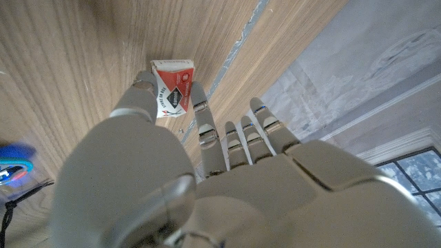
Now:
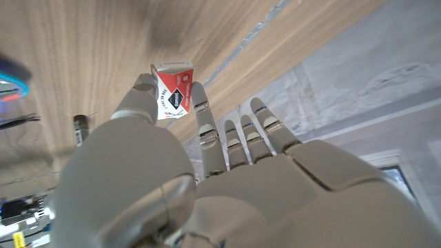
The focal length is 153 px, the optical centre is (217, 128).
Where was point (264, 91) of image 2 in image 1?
[265, 96]
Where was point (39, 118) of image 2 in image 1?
[53, 181]
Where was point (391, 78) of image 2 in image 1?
[396, 53]
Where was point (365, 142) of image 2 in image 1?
[386, 128]
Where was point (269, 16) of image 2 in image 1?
[245, 32]
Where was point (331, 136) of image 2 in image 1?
[345, 129]
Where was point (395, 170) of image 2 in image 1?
[431, 152]
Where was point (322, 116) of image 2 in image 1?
[330, 110]
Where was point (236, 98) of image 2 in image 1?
[237, 111]
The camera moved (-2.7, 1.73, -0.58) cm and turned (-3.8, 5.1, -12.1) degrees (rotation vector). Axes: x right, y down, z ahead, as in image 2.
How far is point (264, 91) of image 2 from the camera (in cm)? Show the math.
In image 1: (265, 96)
Lens distortion: small
Without the rotation = (265, 96) rotated by (3.8, -5.1, 12.1) degrees = (258, 96)
Parallax in x = 258 - 264 = -6 px, too small to triangulate
Depth by eye ≈ 52.1 cm
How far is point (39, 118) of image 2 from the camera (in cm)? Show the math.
In image 1: (53, 181)
Lens distortion: small
Without the rotation = (53, 181) rotated by (3.8, -5.1, 12.1) degrees = (16, 135)
Parallax in x = 16 - 39 = -23 px
Pixels from centre = 16 - 217 = -201 px
Depth = (focal length · move right - pixels from centre · move ahead) / parallax = (153 · (-2.7) - (-201) · (-0.58)) / (-23) = (-413.1 - 116.58) / (-23) = -529.68 / (-23) = 23.0 cm
